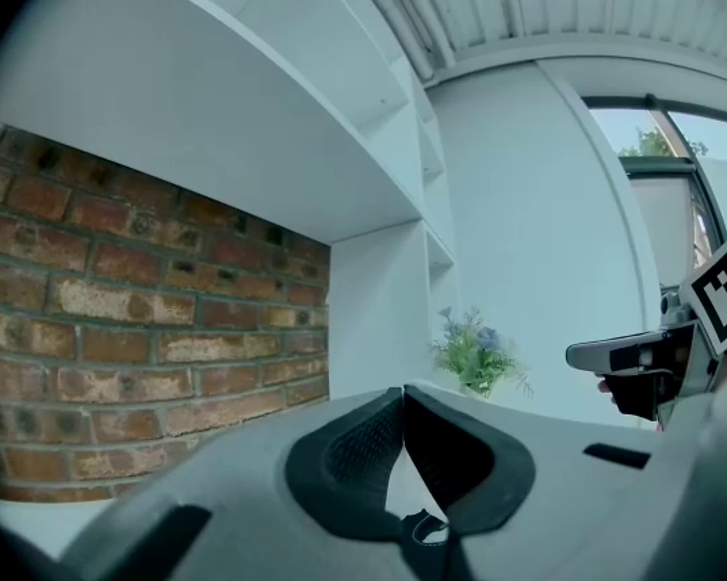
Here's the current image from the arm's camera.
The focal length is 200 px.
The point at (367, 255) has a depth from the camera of 399mm.
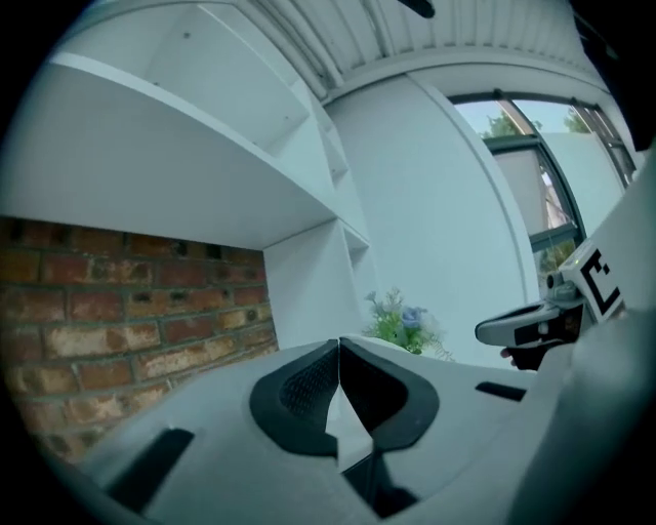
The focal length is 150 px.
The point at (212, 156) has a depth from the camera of 103mm.
